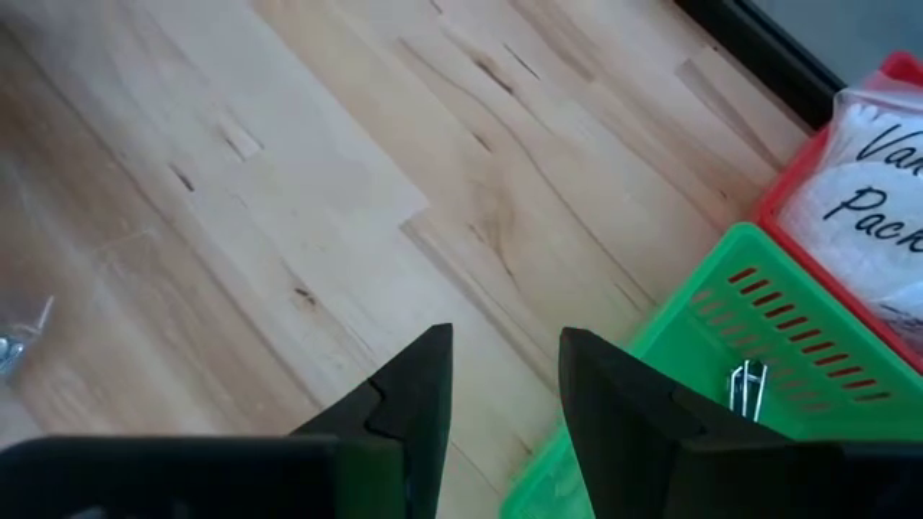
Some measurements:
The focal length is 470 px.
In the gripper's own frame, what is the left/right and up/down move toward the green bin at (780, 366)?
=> 136 millimeters to the right; 64 millimeters down.
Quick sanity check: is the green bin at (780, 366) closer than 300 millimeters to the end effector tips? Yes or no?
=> Yes.
